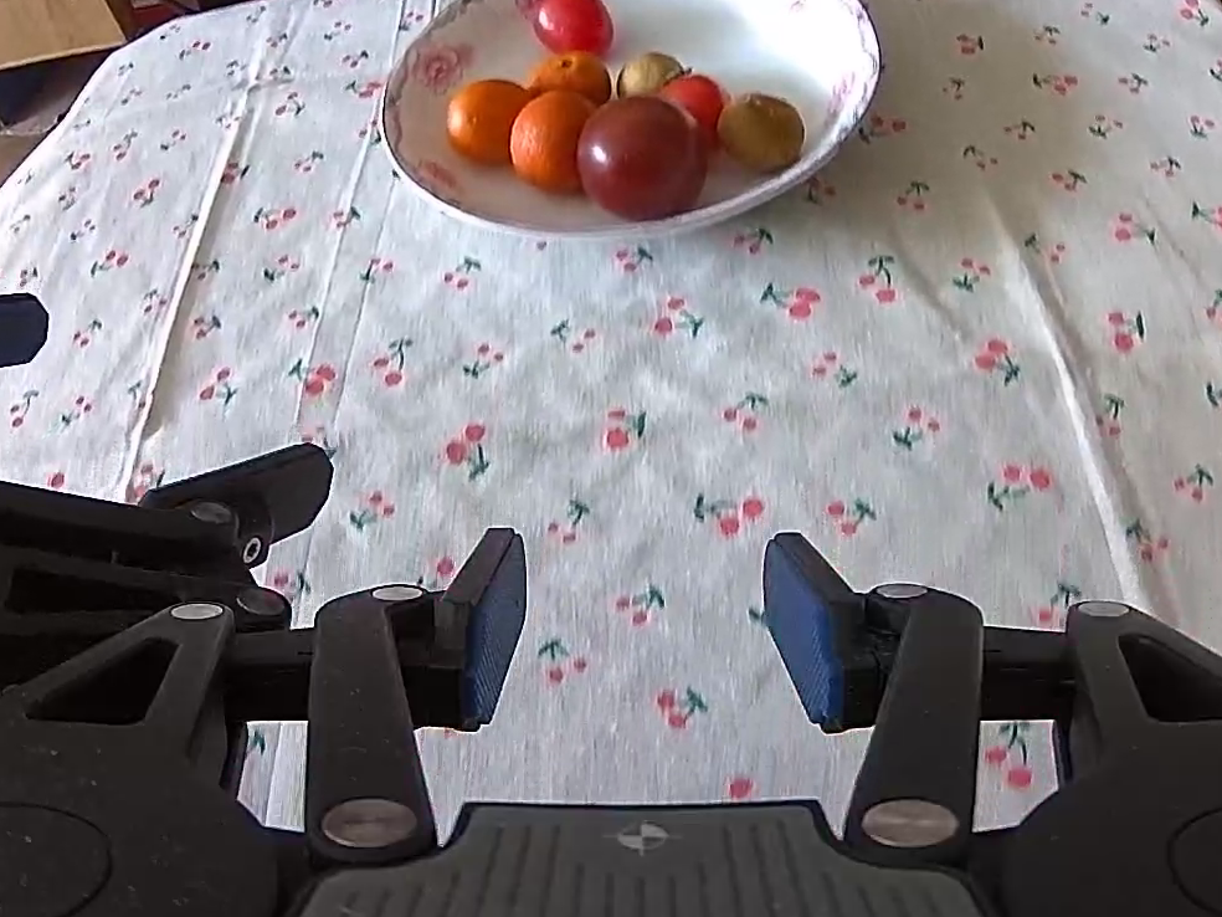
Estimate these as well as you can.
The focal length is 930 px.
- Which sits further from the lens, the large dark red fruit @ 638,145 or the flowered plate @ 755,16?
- The flowered plate sits farther back.
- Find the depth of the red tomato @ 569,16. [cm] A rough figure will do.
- The red tomato @ 569,16 sits about 34 cm away.
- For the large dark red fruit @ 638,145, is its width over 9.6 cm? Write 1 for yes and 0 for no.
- 0
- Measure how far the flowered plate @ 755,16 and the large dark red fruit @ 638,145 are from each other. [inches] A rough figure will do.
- Around 5 in.
